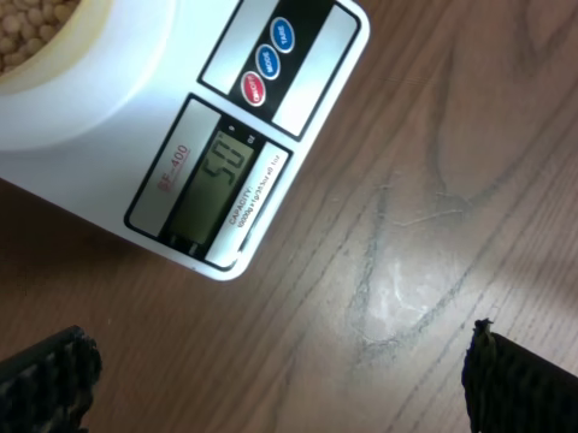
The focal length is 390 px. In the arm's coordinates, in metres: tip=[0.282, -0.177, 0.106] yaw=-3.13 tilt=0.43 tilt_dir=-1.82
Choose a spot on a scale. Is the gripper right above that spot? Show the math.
Scale: at (176, 175)
Where the gripper would land: (257, 271)
Offset right in the image ≈ -0.038 m
Offset up in the image ≈ 0.049 m
Image right, in the arm's axes = (cos(yaw), sin(yaw)) = (cos(-3.13), sin(-3.13)) = (-1.000, -0.012)
Image up, in the arm's axes = (-sin(yaw), cos(yaw)) = (0.012, -1.000)
Move = offset right * image right + offset up * image up = -0.038 * (-1.000, -0.012) + 0.049 * (0.012, -1.000) = (0.039, -0.049) m
Goal = tip + move = (0.282, -0.177) + (0.039, -0.049) = (0.321, -0.226) m
Length of the move = sqrt(0.039^2 + (-0.049)^2) = 0.063 m
Lined up (within 0.02 m)? 0.063 >= 0.02, so no
